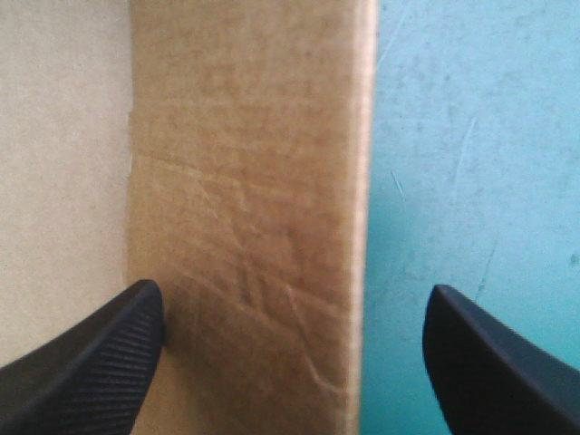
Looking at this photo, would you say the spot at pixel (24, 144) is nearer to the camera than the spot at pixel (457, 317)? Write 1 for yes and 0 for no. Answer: 0
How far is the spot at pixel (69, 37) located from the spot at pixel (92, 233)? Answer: 8 cm
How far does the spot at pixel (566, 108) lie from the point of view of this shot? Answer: 17 cm
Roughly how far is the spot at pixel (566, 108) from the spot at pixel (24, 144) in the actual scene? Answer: 21 cm
